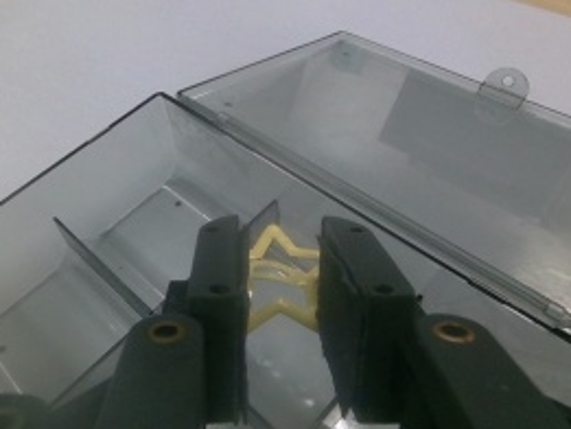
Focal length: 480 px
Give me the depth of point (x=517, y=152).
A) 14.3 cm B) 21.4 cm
B) 21.4 cm
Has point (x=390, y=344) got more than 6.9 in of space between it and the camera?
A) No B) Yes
A) No
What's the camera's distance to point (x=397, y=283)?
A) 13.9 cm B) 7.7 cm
B) 7.7 cm
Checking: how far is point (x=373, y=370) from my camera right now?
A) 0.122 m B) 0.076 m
B) 0.076 m
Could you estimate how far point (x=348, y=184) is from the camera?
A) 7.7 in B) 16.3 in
A) 7.7 in
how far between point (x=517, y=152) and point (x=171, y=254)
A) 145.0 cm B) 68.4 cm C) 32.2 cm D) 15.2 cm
D) 15.2 cm
